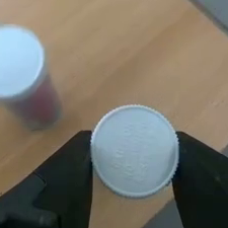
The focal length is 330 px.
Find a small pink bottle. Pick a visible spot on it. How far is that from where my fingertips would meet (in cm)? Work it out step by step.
Where the fingertips would meet: at (132, 146), depth ≈ 11.0 cm
Small pink bottle: at (135, 151), depth ≈ 9.5 cm
Ahead = object depth - fingertip depth = 9.5 - 11.0 = -1.5 cm
Right of the fingertips ≈ -0.1 cm
Down from the fingertips ≈ -0.1 cm
Total distance = √(ahead² + right² + down²) = √((-1.5)² + (-0.1)² + (-0.1)²) = 1.5 cm
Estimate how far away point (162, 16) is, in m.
0.188
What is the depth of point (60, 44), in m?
0.182
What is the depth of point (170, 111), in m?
0.169
